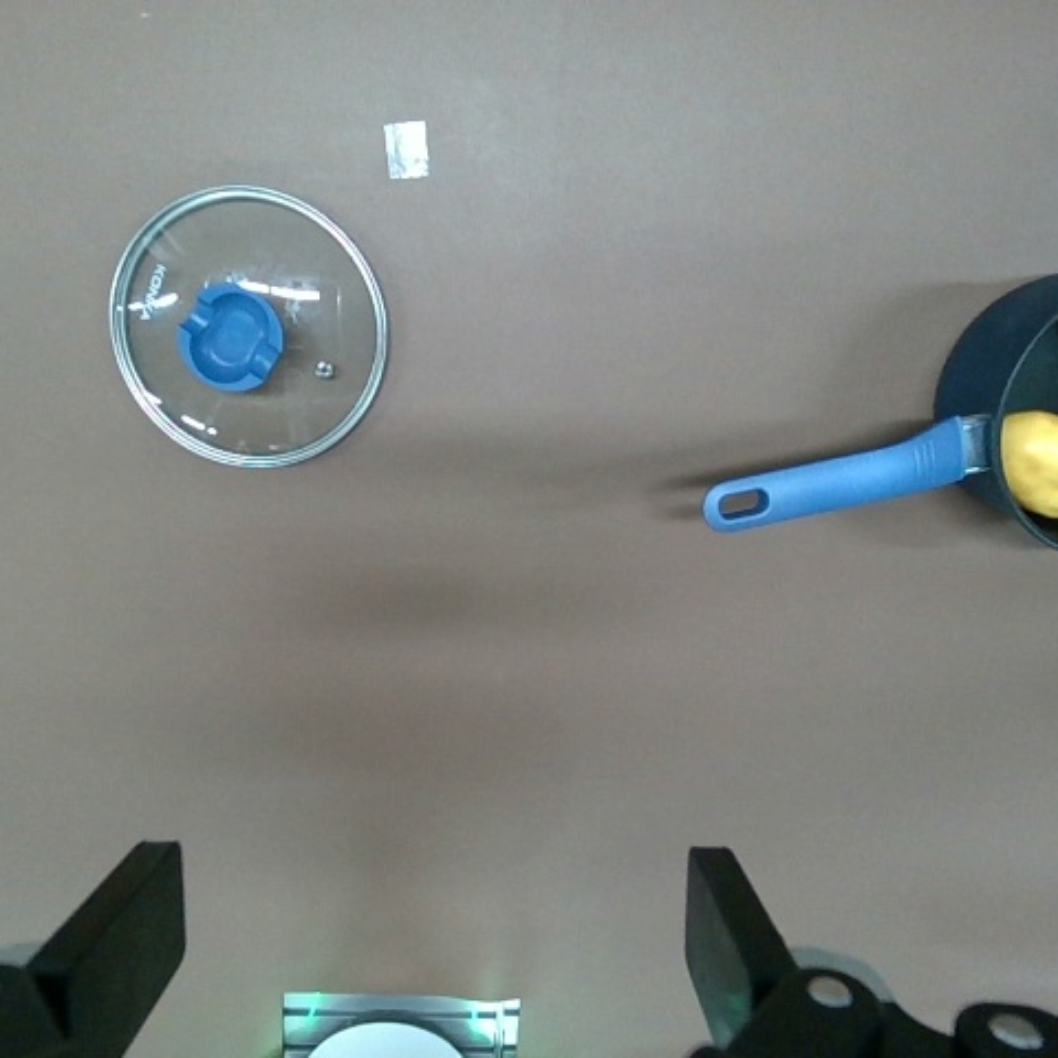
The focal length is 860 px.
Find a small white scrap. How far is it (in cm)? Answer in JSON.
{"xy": [406, 137], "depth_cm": 50.5}
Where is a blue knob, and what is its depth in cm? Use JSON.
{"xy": [230, 336], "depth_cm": 49.2}
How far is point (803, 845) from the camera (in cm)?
65.2
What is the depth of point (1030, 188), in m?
0.518
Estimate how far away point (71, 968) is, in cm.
11.3
